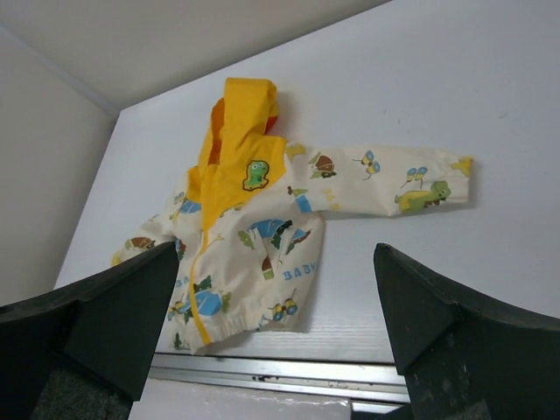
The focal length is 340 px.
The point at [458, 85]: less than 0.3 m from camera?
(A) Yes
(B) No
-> (B)
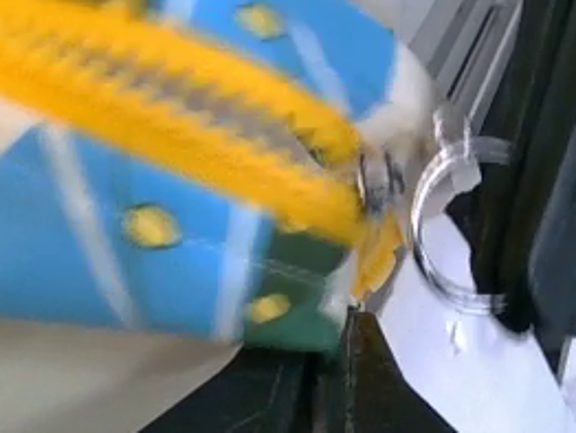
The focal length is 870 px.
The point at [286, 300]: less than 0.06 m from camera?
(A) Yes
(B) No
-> (B)
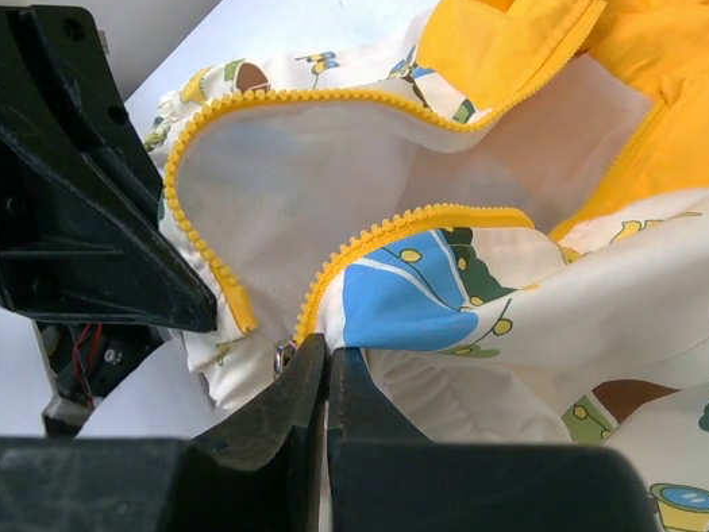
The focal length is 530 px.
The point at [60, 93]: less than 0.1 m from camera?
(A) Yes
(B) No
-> (B)
